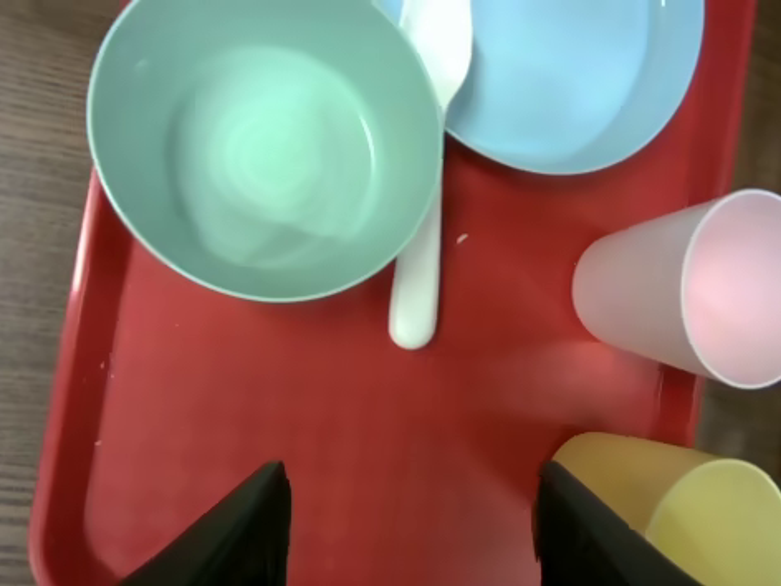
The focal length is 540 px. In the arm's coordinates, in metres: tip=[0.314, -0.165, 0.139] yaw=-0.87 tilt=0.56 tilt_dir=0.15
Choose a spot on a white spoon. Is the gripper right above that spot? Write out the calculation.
White spoon: at (444, 27)
Where the gripper would land: (309, 379)
Error right in the image ≈ 0.048 m
Error up in the image ≈ 0.148 m
Image right, in the arm's axes = (cos(yaw), sin(yaw)) = (cos(-0.87), sin(-0.87)) = (0.645, -0.764)
Image up, in the arm's axes = (-sin(yaw), cos(yaw)) = (0.764, 0.645)
Move = error right · image right + error up · image up = 0.048 · (0.645, -0.764) + 0.148 · (0.764, 0.645) = (0.144, 0.059) m
New position = tip + move = (0.314, -0.165) + (0.144, 0.059) = (0.458, -0.106) m
Distance to move = √(0.144² + 0.059²) = 0.156 m
Lined up (within 0.02 m)? 0.156 ≥ 0.02, so no
